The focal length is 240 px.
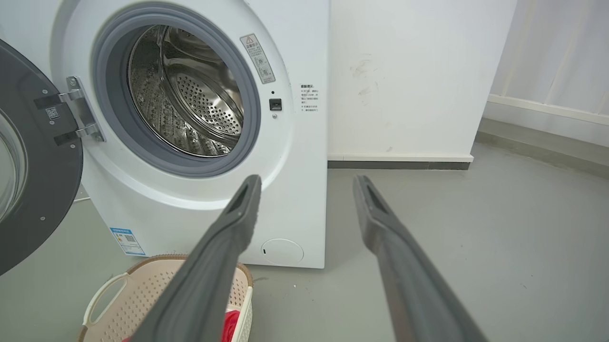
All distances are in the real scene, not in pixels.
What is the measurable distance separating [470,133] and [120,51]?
1.242 meters

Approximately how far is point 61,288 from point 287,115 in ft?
2.777

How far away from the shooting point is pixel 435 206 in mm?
898

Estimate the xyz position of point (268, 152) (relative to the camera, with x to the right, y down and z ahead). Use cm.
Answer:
(-7.1, -3.6, 49.8)

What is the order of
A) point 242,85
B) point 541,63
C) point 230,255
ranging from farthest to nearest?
point 541,63, point 242,85, point 230,255

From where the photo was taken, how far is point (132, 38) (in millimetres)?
444

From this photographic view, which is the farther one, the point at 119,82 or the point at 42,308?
the point at 42,308

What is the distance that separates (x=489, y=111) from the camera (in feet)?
4.769

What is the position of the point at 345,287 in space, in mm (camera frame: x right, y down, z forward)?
(120, 323, 640)

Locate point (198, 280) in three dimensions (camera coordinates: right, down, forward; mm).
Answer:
(-28, 30, 64)

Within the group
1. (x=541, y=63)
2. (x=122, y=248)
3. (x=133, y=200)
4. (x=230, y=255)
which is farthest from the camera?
(x=541, y=63)

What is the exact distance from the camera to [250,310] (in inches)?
18.77

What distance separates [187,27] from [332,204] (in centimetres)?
73.3

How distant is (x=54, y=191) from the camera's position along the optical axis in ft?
1.483

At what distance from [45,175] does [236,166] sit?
361 mm

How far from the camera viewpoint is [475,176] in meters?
1.053

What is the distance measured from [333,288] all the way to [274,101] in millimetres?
513

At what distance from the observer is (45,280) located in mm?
684

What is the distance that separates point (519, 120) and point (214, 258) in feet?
6.224

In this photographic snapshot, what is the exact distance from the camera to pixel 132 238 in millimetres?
666

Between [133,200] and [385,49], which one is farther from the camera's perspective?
[385,49]

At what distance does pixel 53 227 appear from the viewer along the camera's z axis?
465mm

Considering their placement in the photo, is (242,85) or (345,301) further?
(345,301)
